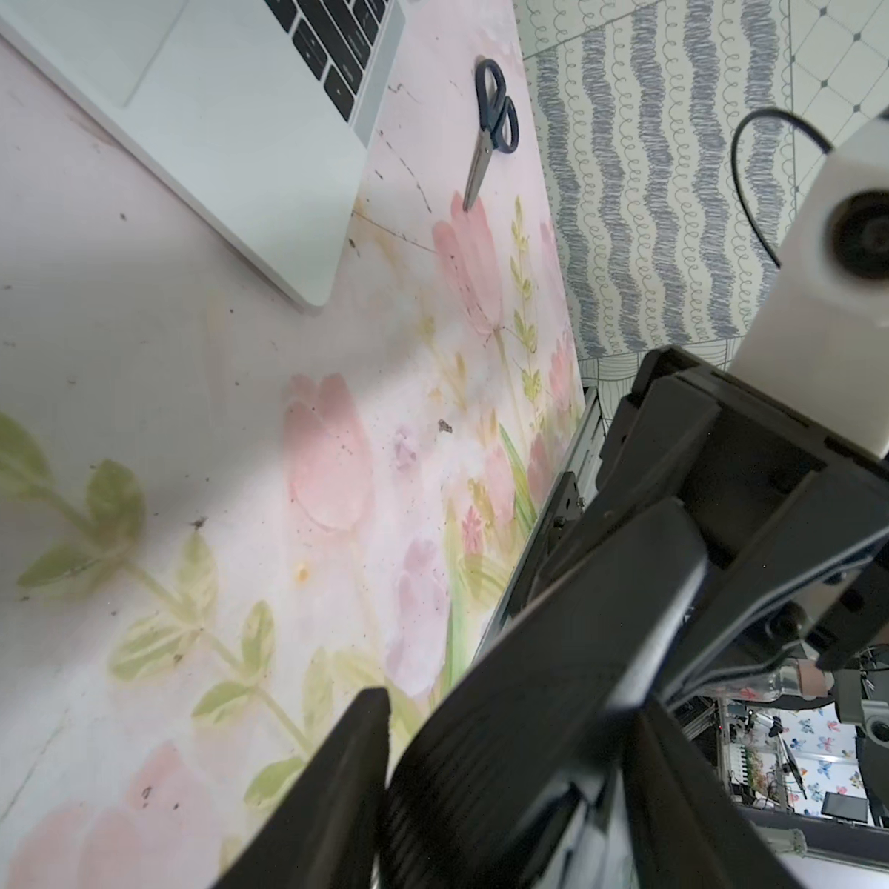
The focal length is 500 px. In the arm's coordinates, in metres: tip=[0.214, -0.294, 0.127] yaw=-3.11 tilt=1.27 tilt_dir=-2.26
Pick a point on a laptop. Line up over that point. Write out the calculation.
Laptop: at (240, 90)
Where the gripper would land: (136, 685)
Gap right in the image ~ -0.016 m (measured parallel to the ground, though from here the point appears right of the landing spot)
Gap up in the image ~ 0.188 m
Image right, in the arm's axes = (cos(yaw), sin(yaw)) = (cos(-3.11), sin(-3.11)) = (-1.000, -0.032)
Image up, in the arm's axes = (-sin(yaw), cos(yaw)) = (0.032, -1.000)
Move = gap right * image right + gap up * image up = -0.016 * (-1.000, -0.032) + 0.188 * (0.032, -1.000) = (0.022, -0.187) m
Target = tip + move = (0.214, -0.294) + (0.022, -0.187) = (0.236, -0.481) m
Length of the move = sqrt(0.022**2 + (-0.187)**2) = 0.188 m
Lined up before the move (within 0.02 m)? 0.188 >= 0.02, so no
